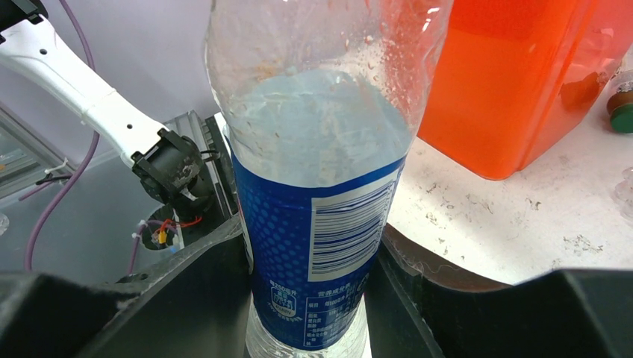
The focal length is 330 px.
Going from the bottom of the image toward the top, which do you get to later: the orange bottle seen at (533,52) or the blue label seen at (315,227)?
The orange bottle

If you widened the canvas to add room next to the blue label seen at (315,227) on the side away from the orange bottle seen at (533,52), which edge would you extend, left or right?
Left

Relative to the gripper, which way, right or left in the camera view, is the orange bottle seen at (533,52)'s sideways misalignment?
Right

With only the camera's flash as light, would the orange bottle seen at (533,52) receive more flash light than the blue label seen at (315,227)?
No

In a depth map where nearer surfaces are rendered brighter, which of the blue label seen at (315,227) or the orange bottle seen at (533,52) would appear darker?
The orange bottle

